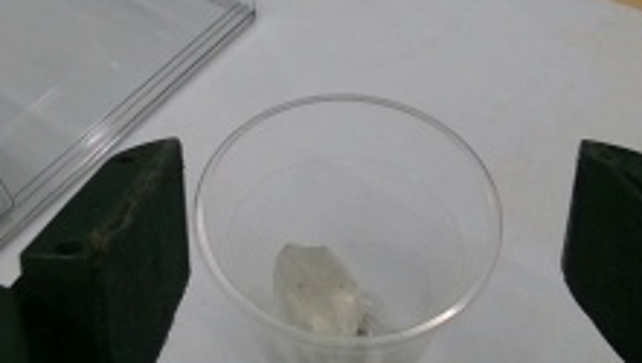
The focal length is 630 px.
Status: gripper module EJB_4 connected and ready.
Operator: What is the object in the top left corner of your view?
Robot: It is a clear plastic object with straight, ridged edges, like a lid or a box.
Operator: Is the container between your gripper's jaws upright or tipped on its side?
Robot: It is standing upright.
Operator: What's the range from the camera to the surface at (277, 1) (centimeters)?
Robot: It's about 34.4 cm away.
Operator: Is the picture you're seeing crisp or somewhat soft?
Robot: It is somewhat soft and low in detail.
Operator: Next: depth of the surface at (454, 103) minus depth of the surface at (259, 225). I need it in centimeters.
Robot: Around 12.3 cm deeper.
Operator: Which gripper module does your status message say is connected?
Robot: EJB_4
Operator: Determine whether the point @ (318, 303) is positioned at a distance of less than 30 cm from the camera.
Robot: yes
